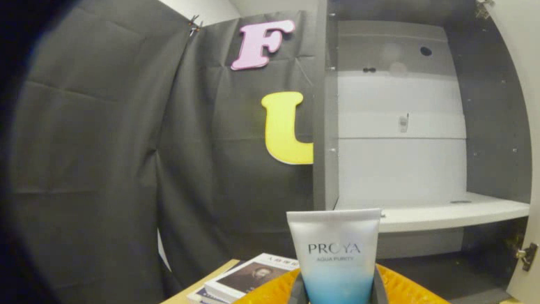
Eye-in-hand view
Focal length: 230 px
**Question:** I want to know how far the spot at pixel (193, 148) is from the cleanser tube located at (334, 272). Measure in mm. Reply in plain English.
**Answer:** Measured point to point, the spot at pixel (193, 148) and the cleanser tube located at (334, 272) are 977 millimetres apart.

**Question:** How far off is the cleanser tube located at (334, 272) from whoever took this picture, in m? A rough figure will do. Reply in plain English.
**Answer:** From the viewpoint of this photo, the cleanser tube located at (334, 272) is 0.10 metres away.

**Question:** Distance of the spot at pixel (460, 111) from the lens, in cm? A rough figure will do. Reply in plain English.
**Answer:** The spot at pixel (460, 111) appears at a camera distance of 45 centimetres.

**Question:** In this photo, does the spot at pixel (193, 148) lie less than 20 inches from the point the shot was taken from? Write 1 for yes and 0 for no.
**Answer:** 0

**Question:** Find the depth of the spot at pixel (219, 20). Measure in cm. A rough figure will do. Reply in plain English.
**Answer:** Measured from the camera, the spot at pixel (219, 20) is 211 centimetres away.

